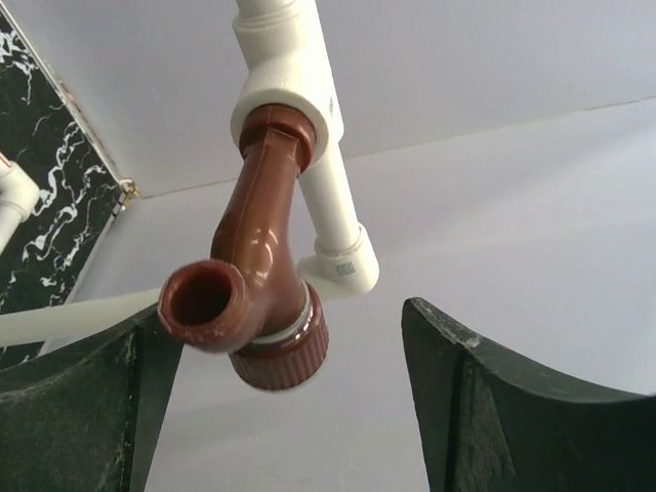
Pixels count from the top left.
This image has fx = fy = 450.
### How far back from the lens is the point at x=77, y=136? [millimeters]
about 615 mm

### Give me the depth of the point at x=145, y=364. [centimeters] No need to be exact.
about 11 cm

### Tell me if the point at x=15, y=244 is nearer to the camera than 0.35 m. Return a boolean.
false

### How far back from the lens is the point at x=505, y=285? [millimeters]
about 447 mm

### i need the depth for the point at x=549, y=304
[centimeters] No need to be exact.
about 42 cm

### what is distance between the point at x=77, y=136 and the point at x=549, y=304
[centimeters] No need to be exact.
about 63 cm

